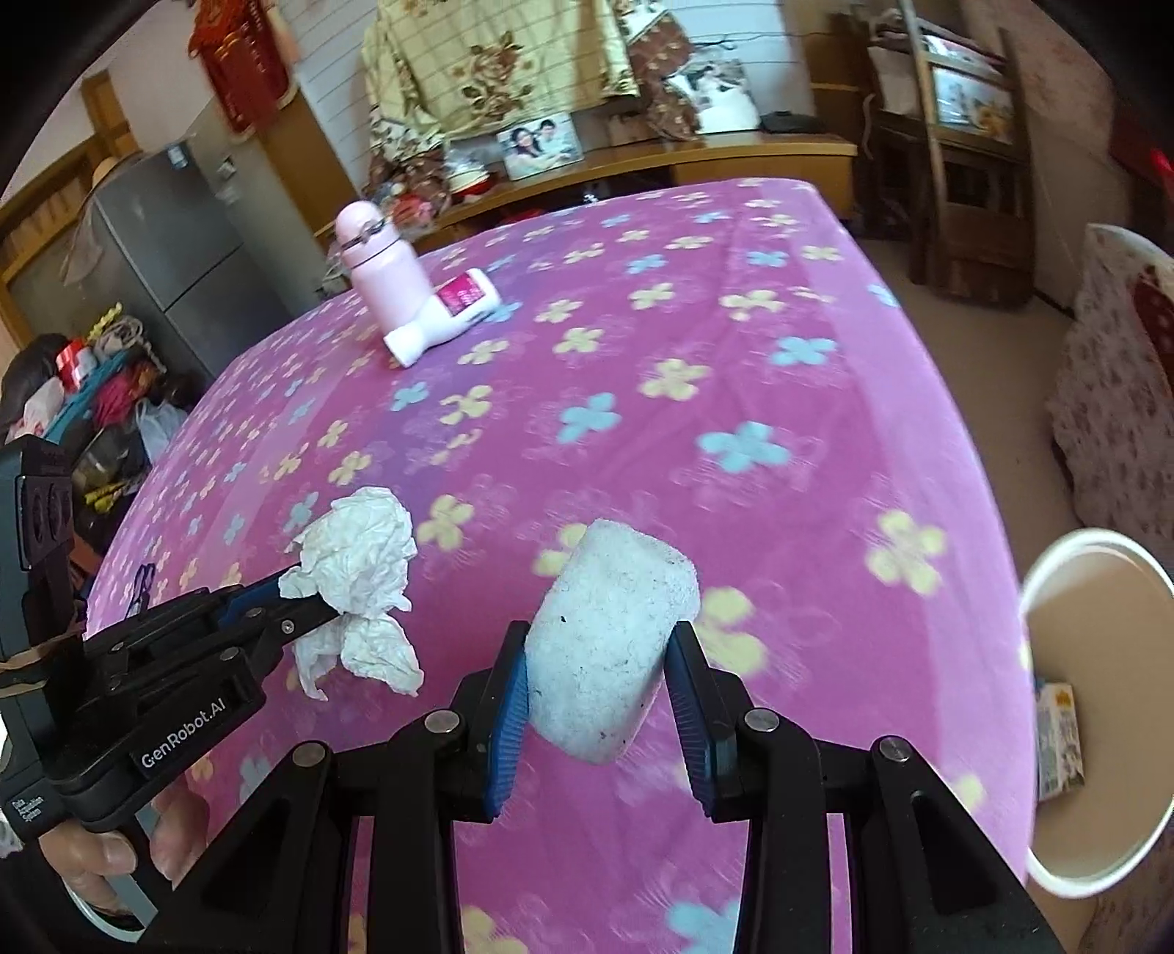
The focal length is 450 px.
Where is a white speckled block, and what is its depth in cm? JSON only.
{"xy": [596, 641], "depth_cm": 10.1}
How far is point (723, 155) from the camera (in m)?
0.90
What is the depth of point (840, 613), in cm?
15.3
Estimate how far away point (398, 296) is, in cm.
36.3
